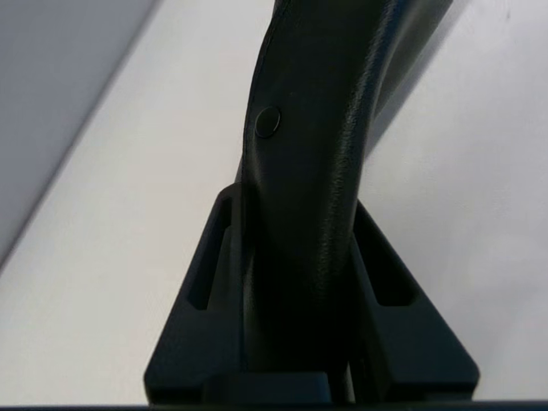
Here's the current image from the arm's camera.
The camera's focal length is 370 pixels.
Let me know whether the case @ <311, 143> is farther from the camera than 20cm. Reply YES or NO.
NO
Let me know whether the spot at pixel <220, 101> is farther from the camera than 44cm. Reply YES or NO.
NO
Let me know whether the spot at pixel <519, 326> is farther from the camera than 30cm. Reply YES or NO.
NO
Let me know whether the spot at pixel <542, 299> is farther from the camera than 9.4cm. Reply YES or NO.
YES
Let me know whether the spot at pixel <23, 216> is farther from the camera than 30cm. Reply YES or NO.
NO
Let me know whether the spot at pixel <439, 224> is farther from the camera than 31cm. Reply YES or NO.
NO
